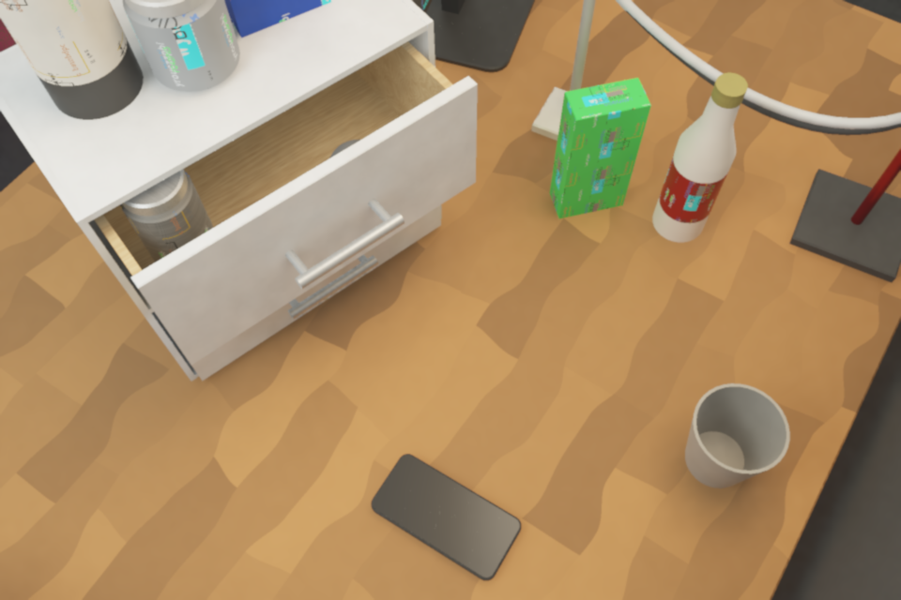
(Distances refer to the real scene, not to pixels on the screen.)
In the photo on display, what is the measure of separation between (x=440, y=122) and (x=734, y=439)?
0.45m

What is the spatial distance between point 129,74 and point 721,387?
0.59m

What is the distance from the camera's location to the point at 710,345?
0.93m

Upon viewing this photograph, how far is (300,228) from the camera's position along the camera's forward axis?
70.6 centimetres

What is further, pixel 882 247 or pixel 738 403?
pixel 882 247

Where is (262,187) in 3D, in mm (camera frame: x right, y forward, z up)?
(-187, 841, 113)

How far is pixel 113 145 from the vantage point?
68.1 cm

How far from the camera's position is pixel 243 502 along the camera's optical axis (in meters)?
0.85

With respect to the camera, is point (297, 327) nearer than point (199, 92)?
No

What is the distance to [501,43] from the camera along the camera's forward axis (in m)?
1.13

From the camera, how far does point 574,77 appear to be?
1.00 meters

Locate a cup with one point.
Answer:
(735,435)

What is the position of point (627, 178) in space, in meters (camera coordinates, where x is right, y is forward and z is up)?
(0.203, 0.967, 0.139)

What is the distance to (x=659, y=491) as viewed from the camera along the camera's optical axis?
849 millimetres

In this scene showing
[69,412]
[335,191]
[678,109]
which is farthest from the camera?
[678,109]

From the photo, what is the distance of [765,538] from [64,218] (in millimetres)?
864

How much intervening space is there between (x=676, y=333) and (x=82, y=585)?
66.1cm

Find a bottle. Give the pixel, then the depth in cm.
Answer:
(700, 164), 86.8 cm

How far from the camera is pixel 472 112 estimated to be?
2.450ft
